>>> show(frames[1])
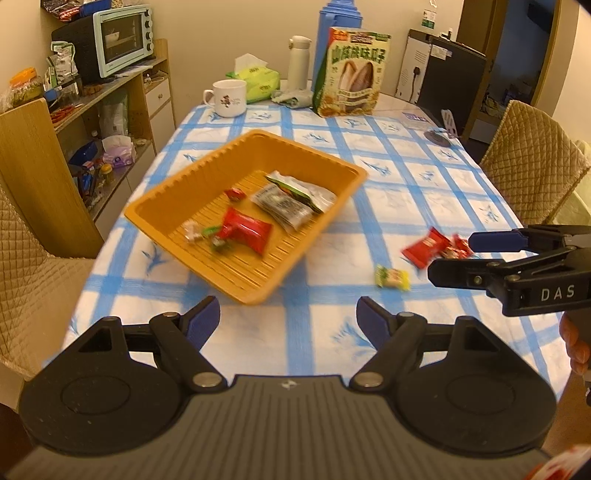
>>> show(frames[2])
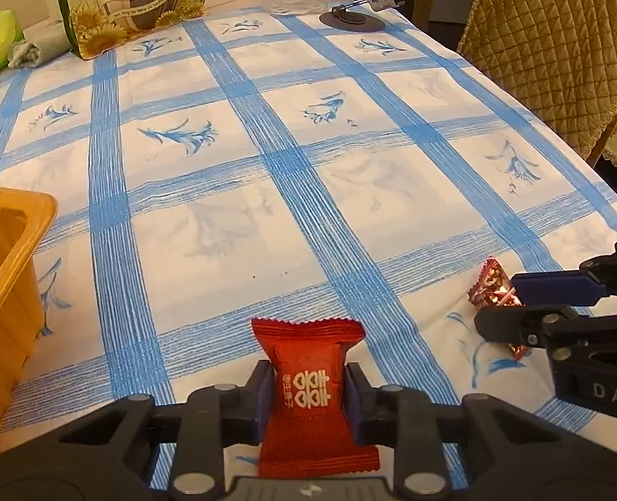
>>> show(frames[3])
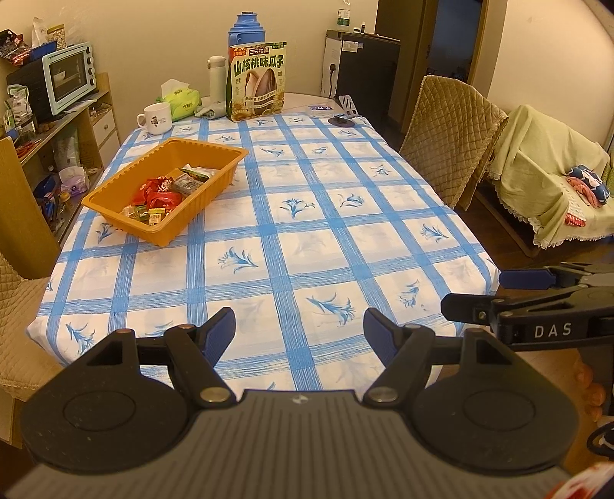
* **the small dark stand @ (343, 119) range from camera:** 87.2 cm
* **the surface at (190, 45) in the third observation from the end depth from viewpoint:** 109.0 cm
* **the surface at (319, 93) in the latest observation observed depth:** 147.2 cm
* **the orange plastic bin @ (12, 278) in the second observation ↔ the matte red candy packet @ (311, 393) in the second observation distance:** 12.2 cm
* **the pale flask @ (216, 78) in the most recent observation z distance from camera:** 88.7 cm
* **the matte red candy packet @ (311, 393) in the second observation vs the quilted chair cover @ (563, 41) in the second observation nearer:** The matte red candy packet
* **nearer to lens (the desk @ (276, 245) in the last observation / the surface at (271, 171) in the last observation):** The desk @ (276, 245) in the last observation
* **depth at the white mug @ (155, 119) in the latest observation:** 69.8 cm
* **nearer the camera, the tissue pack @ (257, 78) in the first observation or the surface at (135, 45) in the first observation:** The tissue pack @ (257, 78) in the first observation
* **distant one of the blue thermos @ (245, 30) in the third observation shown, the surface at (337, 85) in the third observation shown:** The surface at (337, 85) in the third observation shown
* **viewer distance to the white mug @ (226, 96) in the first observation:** 58.3 cm
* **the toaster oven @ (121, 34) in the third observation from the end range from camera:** 78.9 cm
